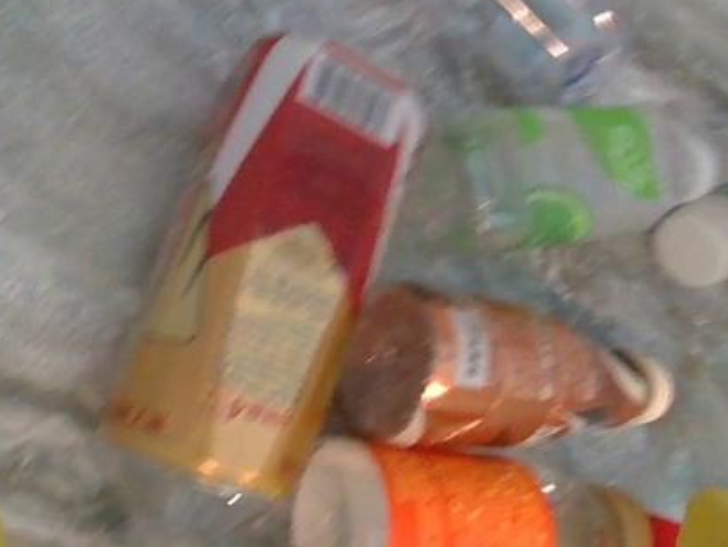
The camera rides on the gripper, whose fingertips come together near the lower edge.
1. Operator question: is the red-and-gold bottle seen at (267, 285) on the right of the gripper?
No
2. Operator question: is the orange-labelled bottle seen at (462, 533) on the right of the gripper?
Yes
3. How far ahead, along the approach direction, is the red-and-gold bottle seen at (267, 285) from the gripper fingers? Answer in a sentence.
The approach depth from the fingertips to the red-and-gold bottle seen at (267, 285) is about 11.1 cm.
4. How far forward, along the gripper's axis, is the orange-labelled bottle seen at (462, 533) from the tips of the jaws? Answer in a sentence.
Looking down the gripper's axis, the fingertips are behind the orange-labelled bottle seen at (462, 533) by 9.9 cm.
